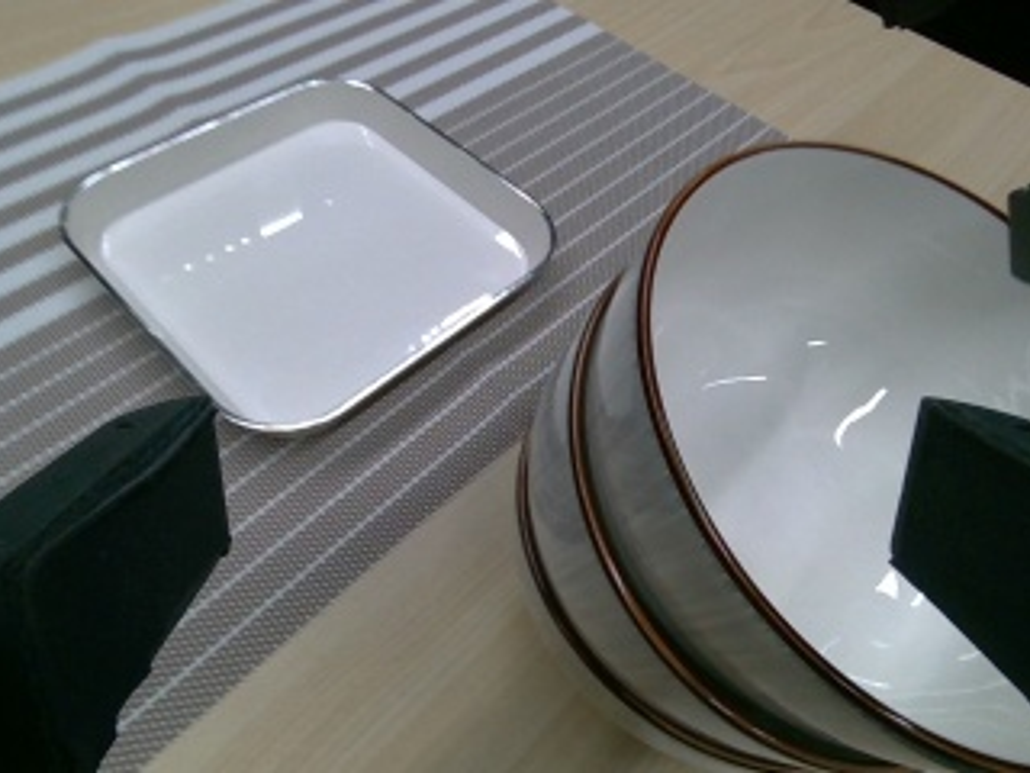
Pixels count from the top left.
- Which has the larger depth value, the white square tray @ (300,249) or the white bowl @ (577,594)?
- the white square tray
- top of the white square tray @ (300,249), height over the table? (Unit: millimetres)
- about 15 mm
